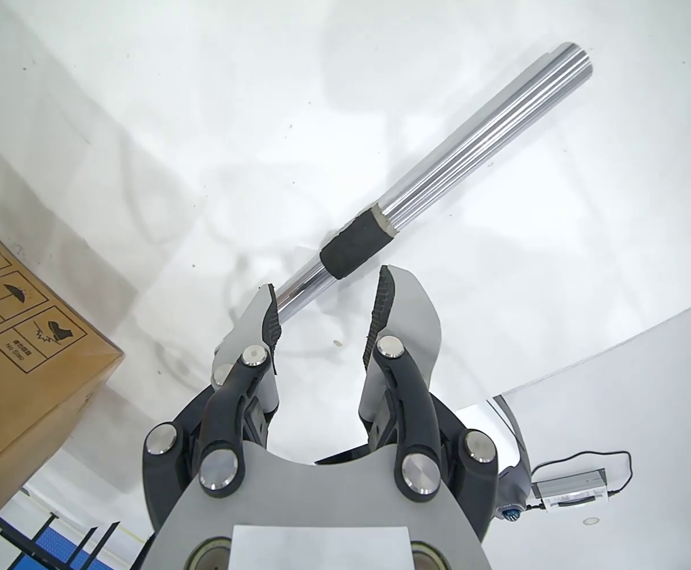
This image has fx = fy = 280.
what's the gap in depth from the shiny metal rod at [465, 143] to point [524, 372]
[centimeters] 5.1 cm.
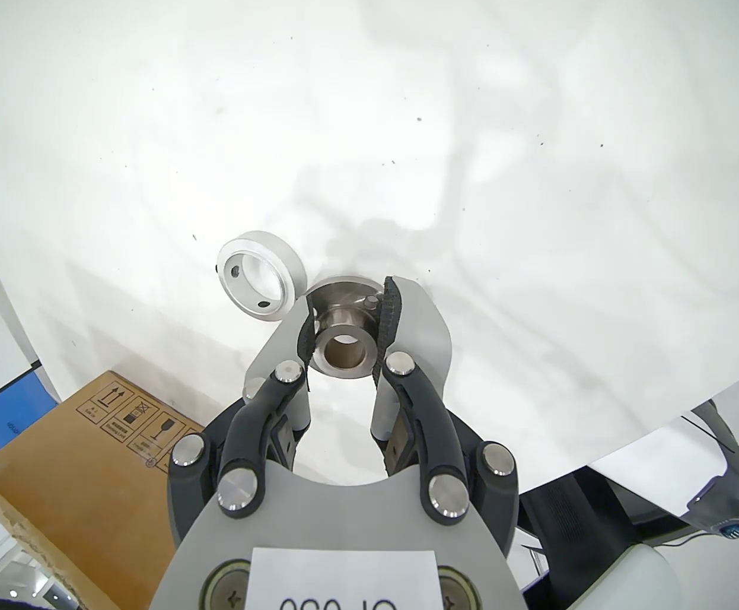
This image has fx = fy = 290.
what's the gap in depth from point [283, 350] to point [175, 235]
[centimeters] 6.9 cm.
